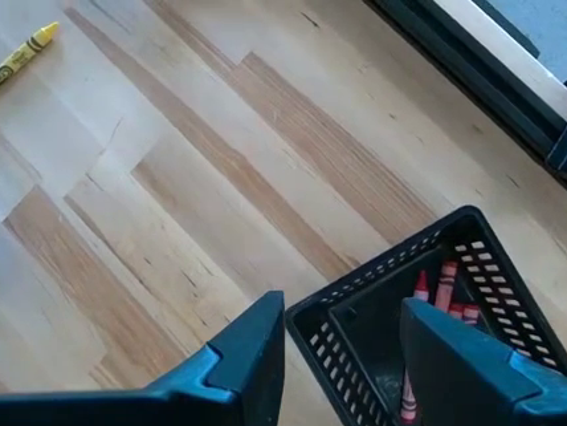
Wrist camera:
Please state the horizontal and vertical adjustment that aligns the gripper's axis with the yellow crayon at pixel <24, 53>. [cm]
Left by 20.8 cm, then up by 7.2 cm.
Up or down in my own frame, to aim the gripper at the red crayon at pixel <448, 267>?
Down.
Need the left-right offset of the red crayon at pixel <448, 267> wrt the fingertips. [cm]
Right by 7.0 cm.
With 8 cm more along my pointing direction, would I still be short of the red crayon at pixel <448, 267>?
Yes.
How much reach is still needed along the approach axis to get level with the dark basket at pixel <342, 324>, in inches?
5.4 in.
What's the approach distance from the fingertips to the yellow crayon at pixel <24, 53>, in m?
0.221 m.
